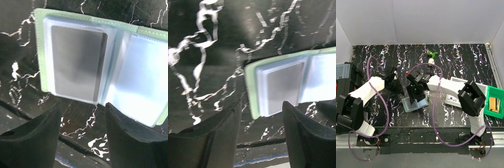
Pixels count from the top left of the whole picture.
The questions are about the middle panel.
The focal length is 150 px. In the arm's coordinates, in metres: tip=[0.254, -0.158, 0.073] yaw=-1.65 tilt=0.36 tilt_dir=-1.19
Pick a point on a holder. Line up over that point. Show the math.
Holder: pixel (300, 84)
Going straight down, the gripper lands at: (248, 74)
Error right in the picture: about 0.074 m
Error up in the picture: about -0.032 m
Picture right, in the arm's axes = (cos(yaw), sin(yaw)) = (cos(-1.65), sin(-1.65)) = (-0.079, -0.997)
Picture up, in the arm's axes = (-sin(yaw), cos(yaw)) = (0.997, -0.079)
Move = error right * picture right + error up * picture up = 0.074 * (-0.079, -0.997) + (-0.032) * (0.997, -0.079) = (-0.038, -0.071) m
Goal = tip + move = (0.254, -0.158) + (-0.038, -0.071) = (0.216, -0.229) m
Length of the move = sqrt((-0.038)^2 + (-0.071)^2) = 0.081 m
Lined up to begin with (within 0.02 m)? 0.081 >= 0.02, so no
